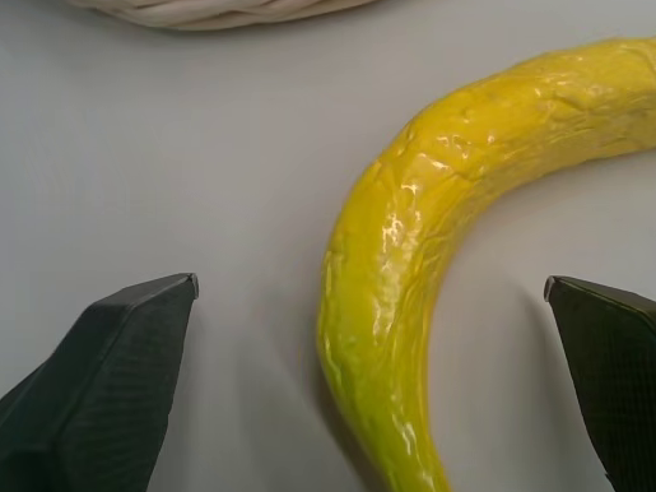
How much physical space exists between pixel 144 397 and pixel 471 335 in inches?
2.64

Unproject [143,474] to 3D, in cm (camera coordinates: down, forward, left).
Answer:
(3.4, 7.4, 2.7)

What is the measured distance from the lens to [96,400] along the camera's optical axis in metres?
0.061

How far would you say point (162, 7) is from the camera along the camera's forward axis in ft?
0.467

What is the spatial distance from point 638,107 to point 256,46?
105mm

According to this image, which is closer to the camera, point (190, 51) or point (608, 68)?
point (608, 68)

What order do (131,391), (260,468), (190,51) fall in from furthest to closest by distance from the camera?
(190,51), (260,468), (131,391)

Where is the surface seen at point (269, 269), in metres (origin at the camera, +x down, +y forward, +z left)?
(0.005, 0.115, 0.013)

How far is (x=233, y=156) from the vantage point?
134 millimetres

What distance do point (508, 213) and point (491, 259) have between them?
0.013m

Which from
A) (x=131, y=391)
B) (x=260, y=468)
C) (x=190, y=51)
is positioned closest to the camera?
(x=131, y=391)

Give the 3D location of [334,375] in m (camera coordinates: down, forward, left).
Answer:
(0.021, 0.083, -0.001)

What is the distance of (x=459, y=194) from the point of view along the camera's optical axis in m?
0.094

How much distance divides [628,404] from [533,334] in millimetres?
35

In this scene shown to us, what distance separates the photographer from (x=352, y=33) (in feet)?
0.502

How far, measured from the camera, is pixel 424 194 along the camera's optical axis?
0.091 meters

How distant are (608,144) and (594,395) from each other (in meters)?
0.061

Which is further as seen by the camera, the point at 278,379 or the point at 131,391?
the point at 278,379

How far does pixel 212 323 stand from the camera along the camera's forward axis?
0.111 m

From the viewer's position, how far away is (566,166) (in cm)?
11.5

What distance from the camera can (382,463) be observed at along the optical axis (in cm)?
8.0

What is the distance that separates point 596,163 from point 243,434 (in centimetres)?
10.5

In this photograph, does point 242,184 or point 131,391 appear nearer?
point 131,391
